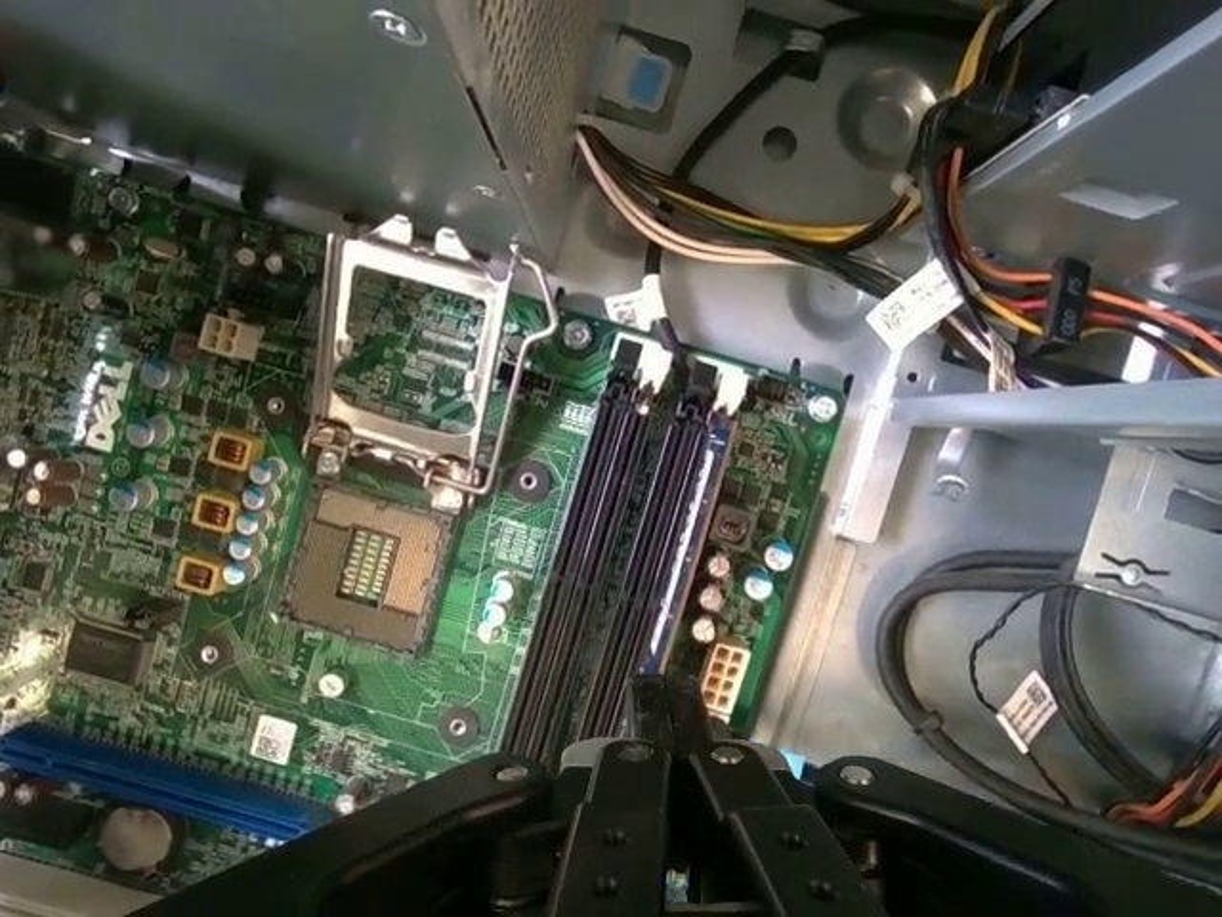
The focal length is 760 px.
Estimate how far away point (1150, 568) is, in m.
0.17
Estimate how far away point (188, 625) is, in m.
0.22
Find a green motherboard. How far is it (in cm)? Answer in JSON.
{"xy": [235, 612], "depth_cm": 21.8}
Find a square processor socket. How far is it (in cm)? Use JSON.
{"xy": [371, 558], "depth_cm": 21.6}
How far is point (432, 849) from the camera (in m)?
0.09
